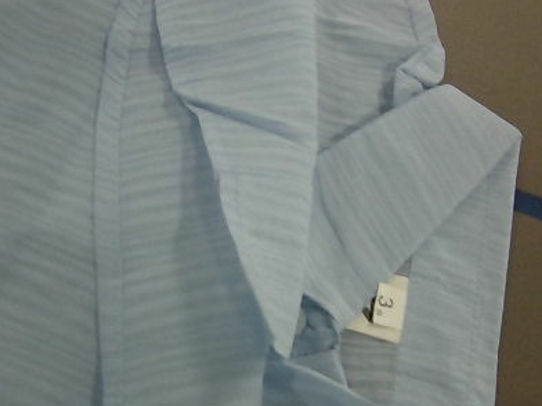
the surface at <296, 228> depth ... 9 in
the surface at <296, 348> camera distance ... 9 in
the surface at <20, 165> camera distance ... 8 in
